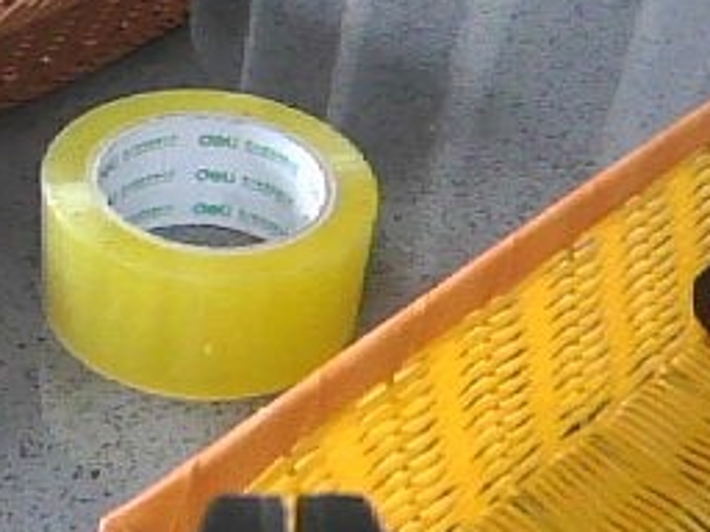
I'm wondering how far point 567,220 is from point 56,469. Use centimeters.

16.7 cm

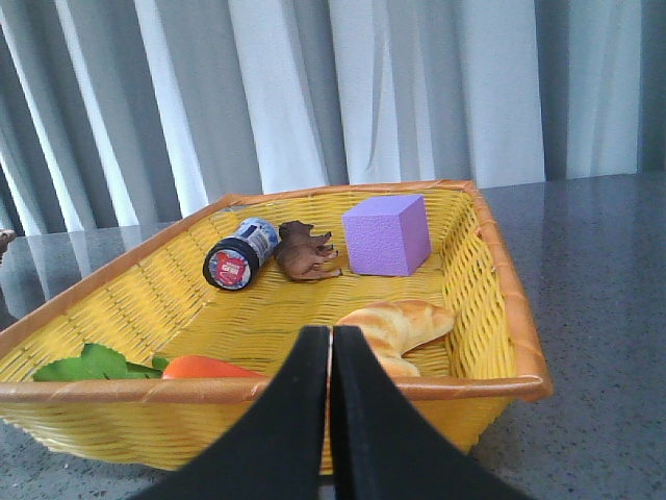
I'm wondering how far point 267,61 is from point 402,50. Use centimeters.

18.8 cm

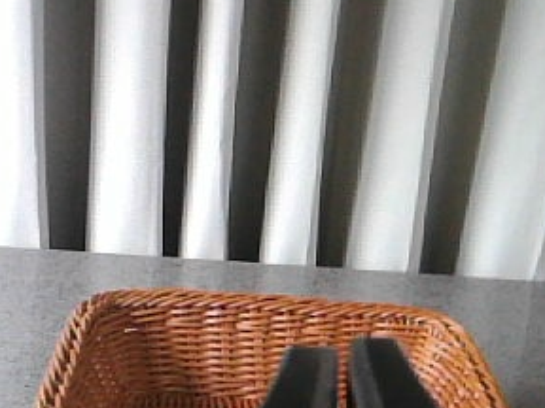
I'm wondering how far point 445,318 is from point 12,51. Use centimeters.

40.8 cm

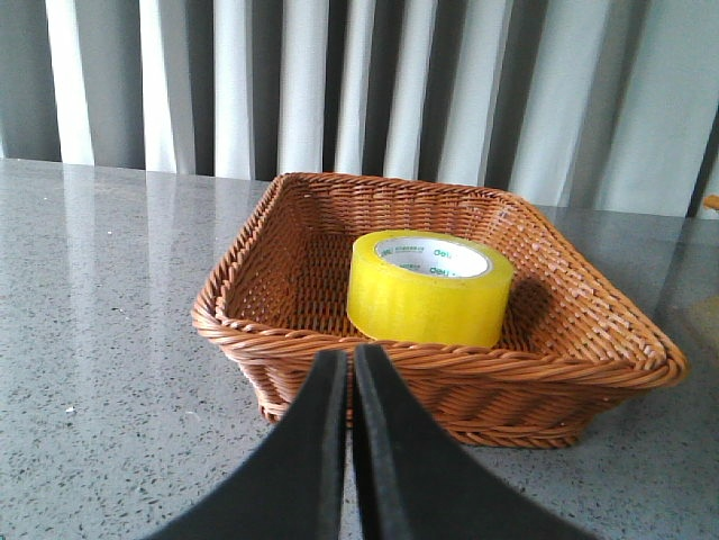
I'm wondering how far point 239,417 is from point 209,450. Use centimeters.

2.7 cm

